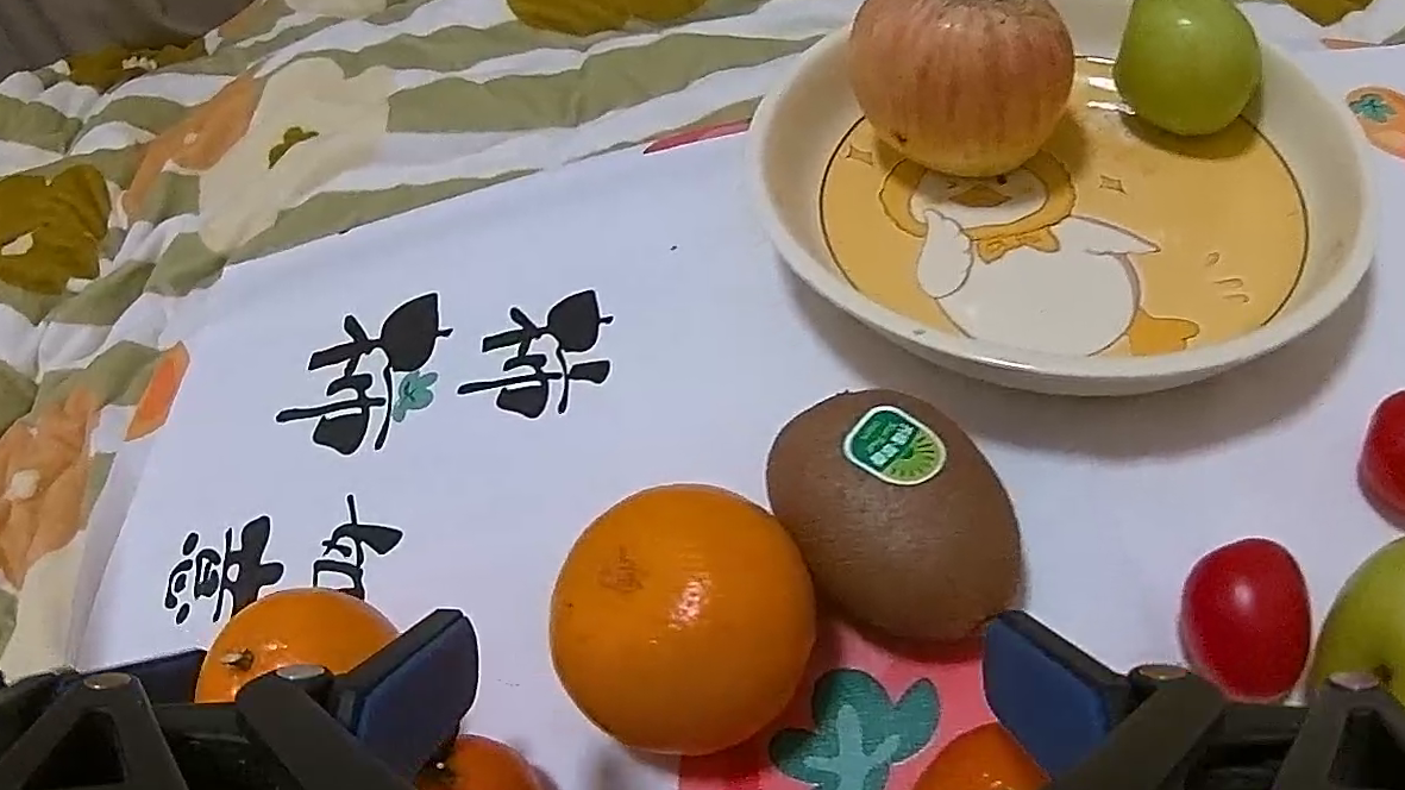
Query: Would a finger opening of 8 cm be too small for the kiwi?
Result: No
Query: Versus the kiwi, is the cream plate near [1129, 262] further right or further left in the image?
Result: Right
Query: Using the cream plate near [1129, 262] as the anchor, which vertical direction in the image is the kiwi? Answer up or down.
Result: Down
